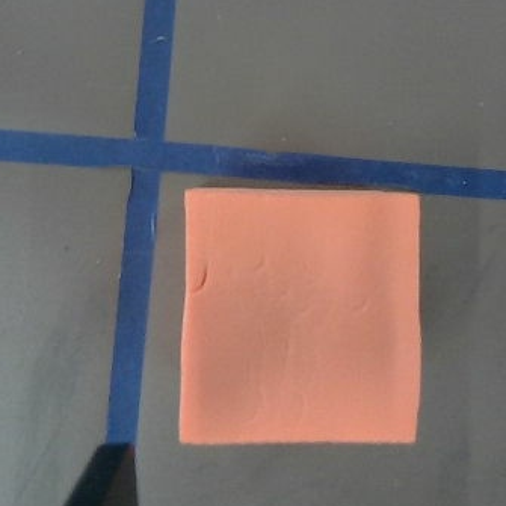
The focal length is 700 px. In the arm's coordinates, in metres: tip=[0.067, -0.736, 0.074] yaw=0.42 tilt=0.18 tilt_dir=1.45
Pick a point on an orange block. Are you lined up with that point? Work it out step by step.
Orange block: pixel (301, 316)
Where the gripper would land: (339, 444)
Offset right in the image: about -0.009 m
Offset up in the image: about 0.031 m
Image right, in the arm's axes = (cos(yaw), sin(yaw)) = (cos(0.42), sin(0.42)) = (0.913, 0.408)
Image up, in the arm's axes = (-sin(yaw), cos(yaw)) = (-0.408, 0.913)
Move = offset right * image right + offset up * image up = -0.009 * (0.913, 0.408) + 0.031 * (-0.408, 0.913) = (-0.021, 0.025) m
New position = tip + move = (0.067, -0.736) + (-0.021, 0.025) = (0.046, -0.711) m
Distance to move = sqrt((-0.021)^2 + 0.025^2) = 0.033 m
Lined up (within 0.02 m)? 0.033 >= 0.02, so no
